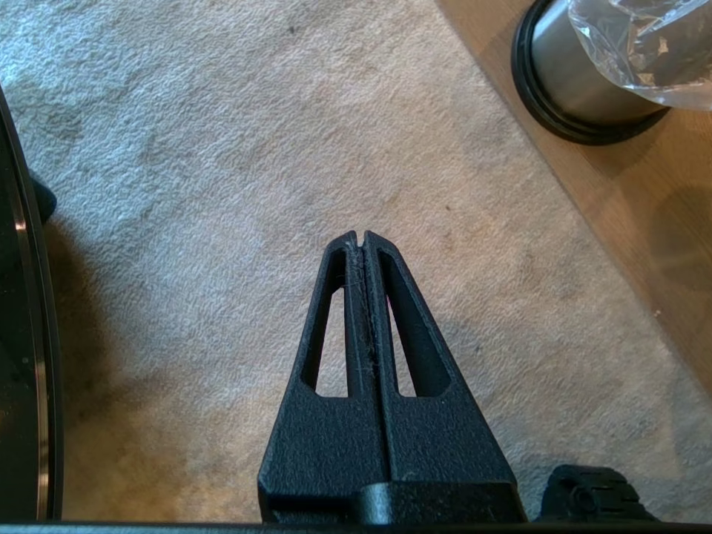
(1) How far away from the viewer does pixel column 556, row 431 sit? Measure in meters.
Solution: 0.668 m.
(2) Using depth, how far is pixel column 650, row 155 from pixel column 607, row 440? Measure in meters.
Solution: 0.396 m.
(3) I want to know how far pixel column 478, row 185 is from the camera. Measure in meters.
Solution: 0.673 m.
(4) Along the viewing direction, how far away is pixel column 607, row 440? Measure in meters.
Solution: 0.674 m.
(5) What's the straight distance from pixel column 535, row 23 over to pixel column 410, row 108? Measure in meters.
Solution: 0.200 m.
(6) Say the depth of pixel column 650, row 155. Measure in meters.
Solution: 0.699 m.
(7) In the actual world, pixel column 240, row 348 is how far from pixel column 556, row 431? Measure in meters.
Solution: 0.439 m.
